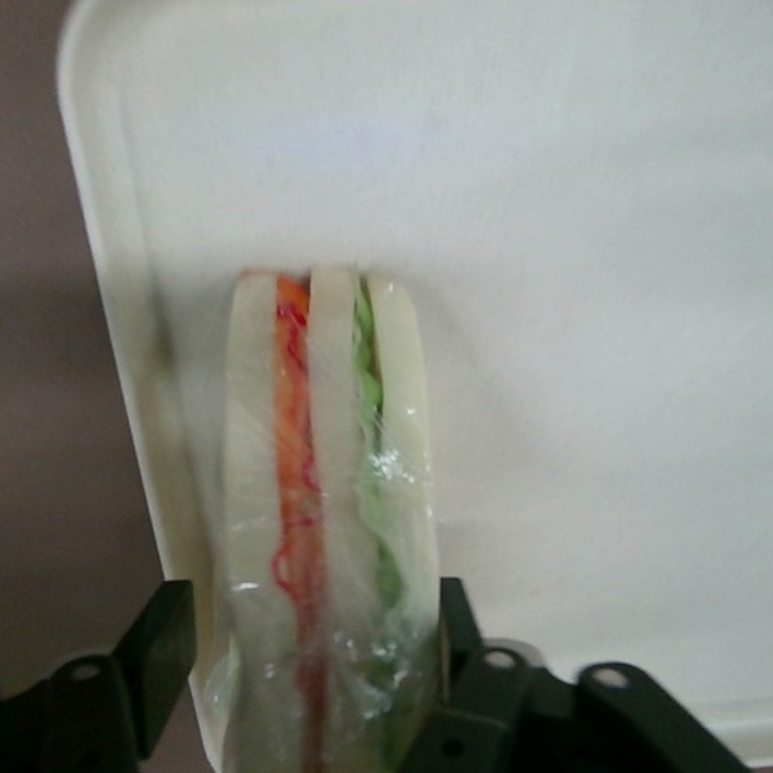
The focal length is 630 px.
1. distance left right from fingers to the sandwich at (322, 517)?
Left 0.5 centimetres.
